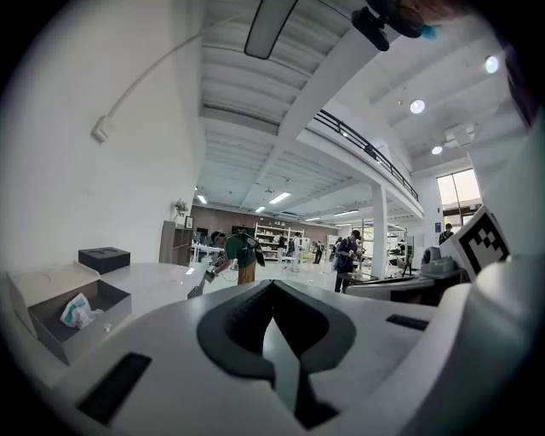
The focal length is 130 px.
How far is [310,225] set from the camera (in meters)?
4.653

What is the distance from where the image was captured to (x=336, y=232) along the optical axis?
495.9 cm

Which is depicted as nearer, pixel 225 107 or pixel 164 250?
pixel 164 250

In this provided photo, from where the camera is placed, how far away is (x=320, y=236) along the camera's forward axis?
473.4 cm

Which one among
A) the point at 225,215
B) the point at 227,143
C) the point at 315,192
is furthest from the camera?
the point at 225,215

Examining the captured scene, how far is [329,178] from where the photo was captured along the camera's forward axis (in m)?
2.915

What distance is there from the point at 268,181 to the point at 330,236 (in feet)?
10.004

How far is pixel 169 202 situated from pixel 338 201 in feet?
14.280

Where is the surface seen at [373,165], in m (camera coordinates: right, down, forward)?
(2.097, -1.102, 2.134)

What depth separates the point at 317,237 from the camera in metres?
4.689

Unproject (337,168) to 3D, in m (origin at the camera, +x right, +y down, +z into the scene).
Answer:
(1.181, -0.909, 2.061)

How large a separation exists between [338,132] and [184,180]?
9.944 feet

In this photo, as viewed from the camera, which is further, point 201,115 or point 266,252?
point 266,252

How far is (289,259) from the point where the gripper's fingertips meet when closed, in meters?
4.456

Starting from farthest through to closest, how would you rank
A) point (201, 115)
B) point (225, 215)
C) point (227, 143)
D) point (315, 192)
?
point (225, 215), point (315, 192), point (227, 143), point (201, 115)

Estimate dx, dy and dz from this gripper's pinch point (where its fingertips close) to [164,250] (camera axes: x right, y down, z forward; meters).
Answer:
(-1.064, 0.261, 0.943)

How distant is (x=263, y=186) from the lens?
3624 millimetres

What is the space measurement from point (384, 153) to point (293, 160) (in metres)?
3.025

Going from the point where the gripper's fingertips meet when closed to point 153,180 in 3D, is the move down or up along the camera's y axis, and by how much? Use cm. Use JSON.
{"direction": "up", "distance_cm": 35.6}

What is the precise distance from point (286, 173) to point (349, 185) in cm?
155.9

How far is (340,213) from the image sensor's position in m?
4.231

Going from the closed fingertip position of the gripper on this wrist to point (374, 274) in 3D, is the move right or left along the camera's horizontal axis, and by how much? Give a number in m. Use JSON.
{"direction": "right", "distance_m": 2.177}

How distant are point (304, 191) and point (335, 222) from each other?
6.742 feet

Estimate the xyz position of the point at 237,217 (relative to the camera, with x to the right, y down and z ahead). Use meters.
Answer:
(-1.216, -0.058, 4.532)

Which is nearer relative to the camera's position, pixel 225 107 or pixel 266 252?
pixel 225 107

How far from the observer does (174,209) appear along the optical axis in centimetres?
132.9

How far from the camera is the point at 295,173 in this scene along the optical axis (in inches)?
112.43
